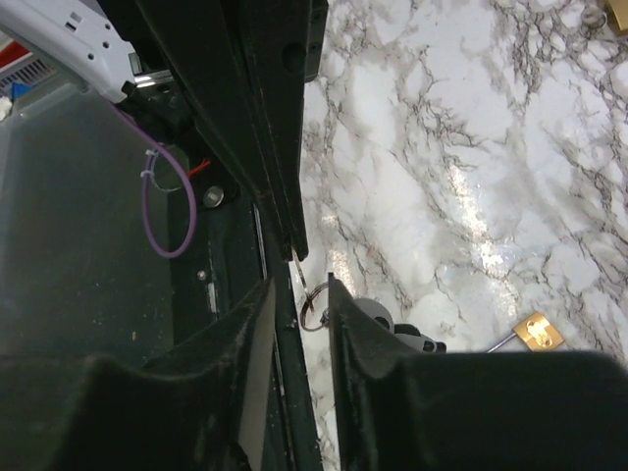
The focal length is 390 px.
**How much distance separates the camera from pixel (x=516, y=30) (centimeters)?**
41.3 centimeters

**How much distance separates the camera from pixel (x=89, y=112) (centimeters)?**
67.1 centimeters

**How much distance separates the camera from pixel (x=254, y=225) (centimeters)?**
46.6 centimeters

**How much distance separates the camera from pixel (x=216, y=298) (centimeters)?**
44.9 centimeters

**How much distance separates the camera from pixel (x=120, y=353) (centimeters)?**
47.7 centimeters

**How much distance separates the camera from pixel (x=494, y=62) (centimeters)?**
41.1 centimeters

